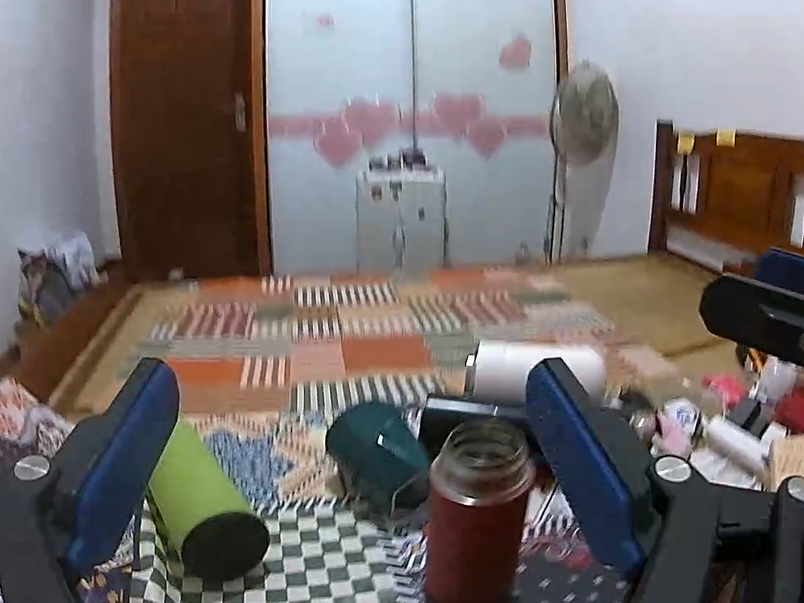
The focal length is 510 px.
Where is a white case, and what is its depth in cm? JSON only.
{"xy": [400, 205], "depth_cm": 206.1}
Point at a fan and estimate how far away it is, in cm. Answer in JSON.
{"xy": [583, 115], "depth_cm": 192.3}
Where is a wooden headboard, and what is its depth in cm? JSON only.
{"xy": [753, 193], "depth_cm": 124.3}
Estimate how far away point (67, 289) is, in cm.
181.1
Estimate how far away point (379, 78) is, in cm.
234.1
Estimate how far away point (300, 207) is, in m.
2.419
